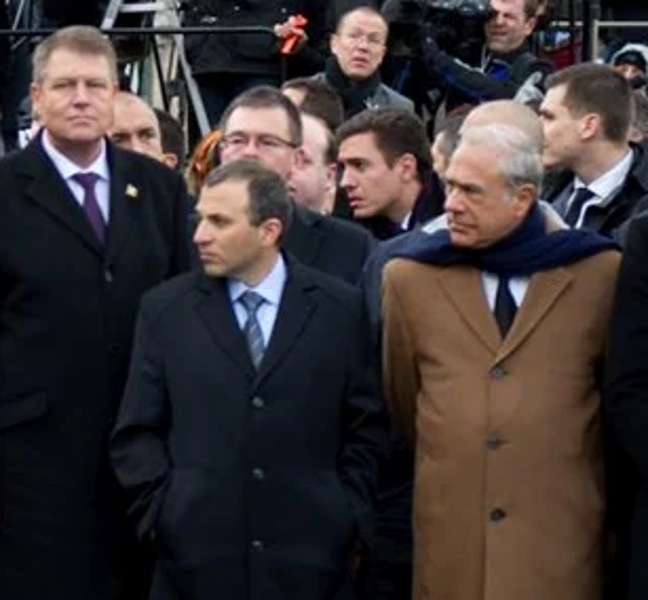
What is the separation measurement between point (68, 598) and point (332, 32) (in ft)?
16.7

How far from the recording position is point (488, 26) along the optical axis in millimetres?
13293

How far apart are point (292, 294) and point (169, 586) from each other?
78 cm

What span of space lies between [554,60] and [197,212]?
543 centimetres

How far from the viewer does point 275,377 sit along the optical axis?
864 centimetres

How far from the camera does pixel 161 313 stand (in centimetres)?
871

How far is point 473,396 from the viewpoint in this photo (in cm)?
858

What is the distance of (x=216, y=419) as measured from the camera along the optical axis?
28.2 feet

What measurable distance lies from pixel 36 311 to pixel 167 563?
0.73 m

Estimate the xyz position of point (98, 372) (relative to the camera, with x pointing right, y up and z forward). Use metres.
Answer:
(-0.56, -0.18, 8.83)

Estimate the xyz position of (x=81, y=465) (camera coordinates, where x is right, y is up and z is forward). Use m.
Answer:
(-0.60, -0.41, 8.80)

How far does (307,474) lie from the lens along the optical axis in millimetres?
8640

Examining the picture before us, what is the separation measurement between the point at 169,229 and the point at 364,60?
3.29 meters

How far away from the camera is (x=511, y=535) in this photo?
8513mm

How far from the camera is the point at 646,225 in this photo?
27.8ft

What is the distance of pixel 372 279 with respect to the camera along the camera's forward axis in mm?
9100

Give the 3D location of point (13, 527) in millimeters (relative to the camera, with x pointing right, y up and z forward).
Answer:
(-765, -560, 8774)

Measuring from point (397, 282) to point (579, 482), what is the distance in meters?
0.67
